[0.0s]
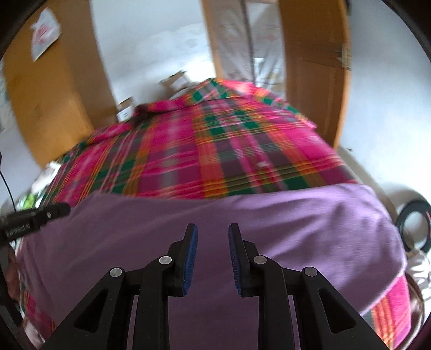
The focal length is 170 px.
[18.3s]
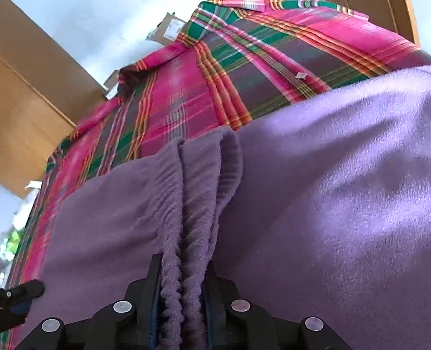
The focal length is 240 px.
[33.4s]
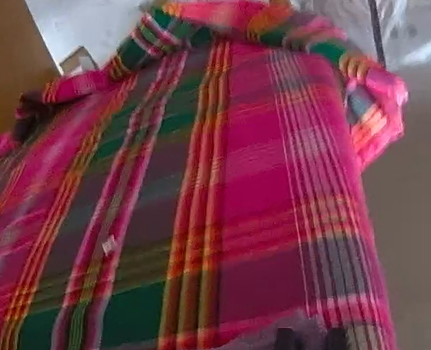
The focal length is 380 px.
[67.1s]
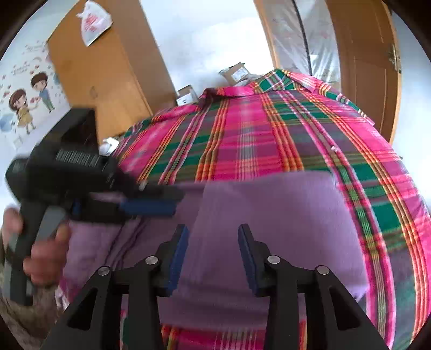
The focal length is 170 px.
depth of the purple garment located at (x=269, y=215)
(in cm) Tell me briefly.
Around 14.8 centimeters.
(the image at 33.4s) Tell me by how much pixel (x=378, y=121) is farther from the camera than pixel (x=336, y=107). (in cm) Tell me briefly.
Just about 15.1 centimeters.
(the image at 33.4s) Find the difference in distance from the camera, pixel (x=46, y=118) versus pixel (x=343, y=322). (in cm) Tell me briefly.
44.8 centimeters more distance.
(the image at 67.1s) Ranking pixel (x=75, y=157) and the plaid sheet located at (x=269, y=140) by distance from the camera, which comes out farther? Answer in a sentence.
I think the plaid sheet located at (x=269, y=140).
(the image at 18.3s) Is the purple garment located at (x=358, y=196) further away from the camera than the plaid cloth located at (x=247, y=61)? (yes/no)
no
